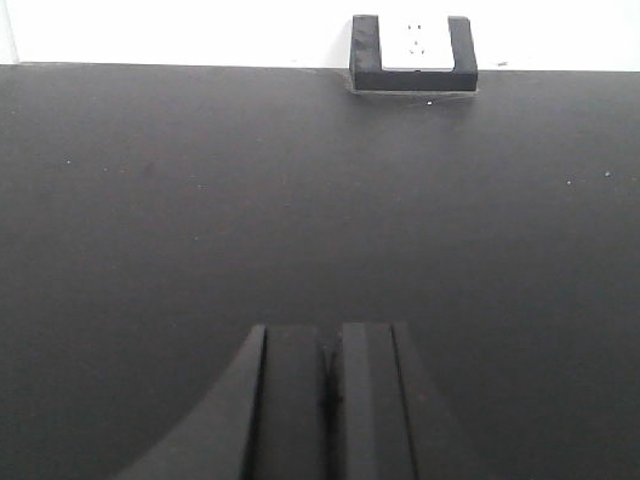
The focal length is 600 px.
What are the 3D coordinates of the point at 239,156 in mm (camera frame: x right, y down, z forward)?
(-74, -76, 547)

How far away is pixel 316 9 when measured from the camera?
0.73m

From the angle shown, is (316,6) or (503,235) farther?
(316,6)

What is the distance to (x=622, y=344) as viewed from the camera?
344 mm

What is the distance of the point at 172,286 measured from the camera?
0.38m

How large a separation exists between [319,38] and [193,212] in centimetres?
38.9

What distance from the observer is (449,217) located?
18.19 inches

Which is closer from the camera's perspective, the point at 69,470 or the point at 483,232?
the point at 69,470

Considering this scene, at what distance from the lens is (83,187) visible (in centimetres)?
49.5

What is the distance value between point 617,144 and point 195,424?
0.60 meters

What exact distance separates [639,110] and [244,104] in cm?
43.8

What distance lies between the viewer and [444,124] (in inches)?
24.45

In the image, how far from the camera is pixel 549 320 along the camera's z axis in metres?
0.36

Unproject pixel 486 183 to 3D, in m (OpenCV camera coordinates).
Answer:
(0.143, -0.049, 0.511)

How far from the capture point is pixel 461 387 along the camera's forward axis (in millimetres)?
316

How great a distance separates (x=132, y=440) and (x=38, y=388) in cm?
6.4

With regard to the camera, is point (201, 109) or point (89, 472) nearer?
point (89, 472)

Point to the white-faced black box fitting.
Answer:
(415, 52)
